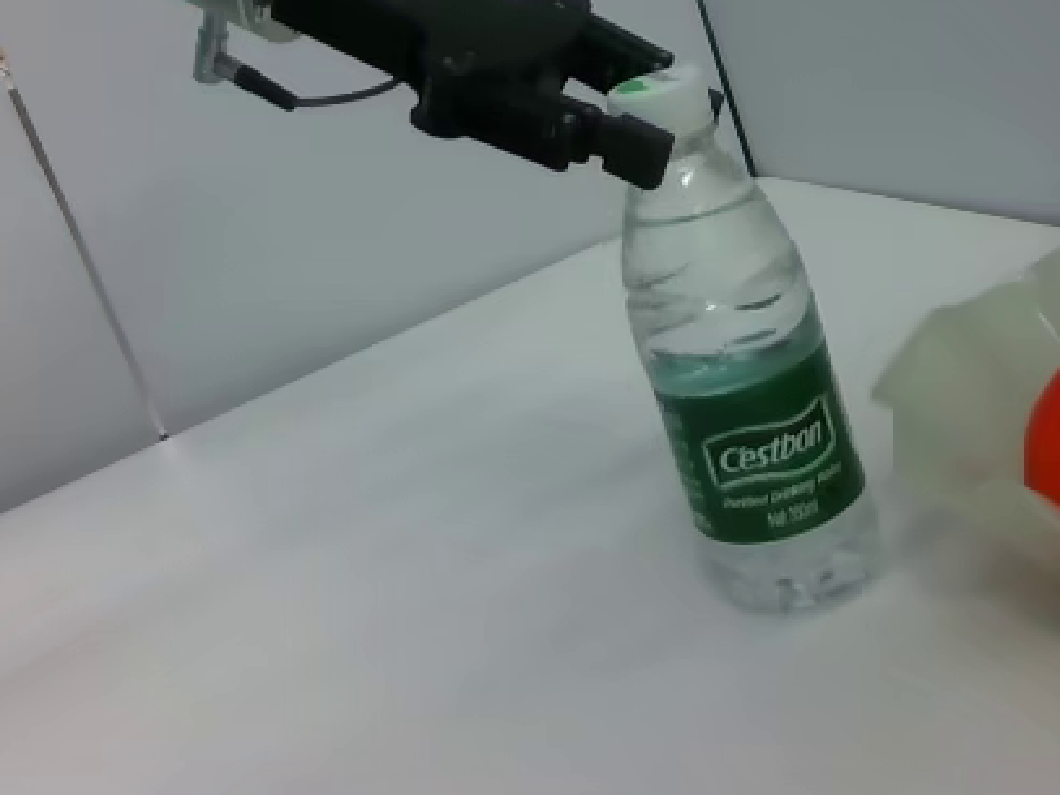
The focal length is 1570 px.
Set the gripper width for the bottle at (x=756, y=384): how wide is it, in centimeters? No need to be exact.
around 6 centimeters
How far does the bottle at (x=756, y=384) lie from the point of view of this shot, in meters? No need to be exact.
around 0.49 meters
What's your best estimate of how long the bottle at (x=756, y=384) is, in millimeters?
around 182 millimeters
